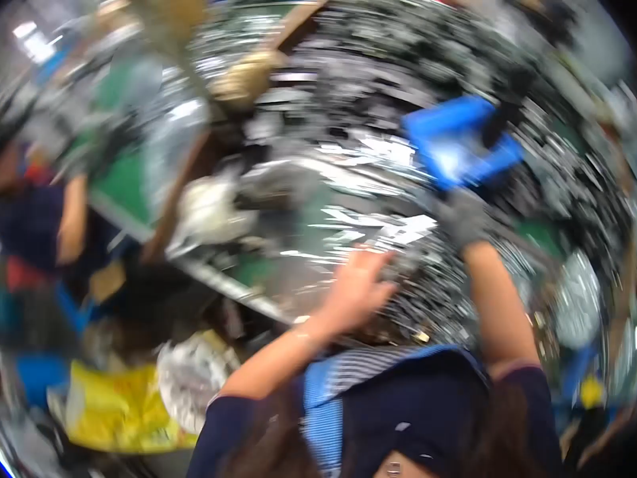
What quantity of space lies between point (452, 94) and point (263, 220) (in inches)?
20.54

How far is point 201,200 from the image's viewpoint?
0.360m

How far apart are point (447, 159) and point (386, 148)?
0.119 m

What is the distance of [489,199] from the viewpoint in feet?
1.242

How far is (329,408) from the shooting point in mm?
183

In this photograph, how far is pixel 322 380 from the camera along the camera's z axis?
222mm

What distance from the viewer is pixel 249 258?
42.1cm

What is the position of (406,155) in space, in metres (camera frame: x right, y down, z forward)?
(0.165, -0.155, 0.416)

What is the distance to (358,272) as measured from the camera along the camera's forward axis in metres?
0.316

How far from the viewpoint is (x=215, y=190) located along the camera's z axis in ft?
1.198

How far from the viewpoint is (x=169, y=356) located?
61.4cm

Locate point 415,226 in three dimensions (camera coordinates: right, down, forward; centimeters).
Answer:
(16.4, -2.1, 39.1)

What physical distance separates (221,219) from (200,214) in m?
0.036

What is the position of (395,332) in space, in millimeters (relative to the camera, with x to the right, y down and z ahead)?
(132, 158, 381)

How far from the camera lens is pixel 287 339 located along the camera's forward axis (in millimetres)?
309

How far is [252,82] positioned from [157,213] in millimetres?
294
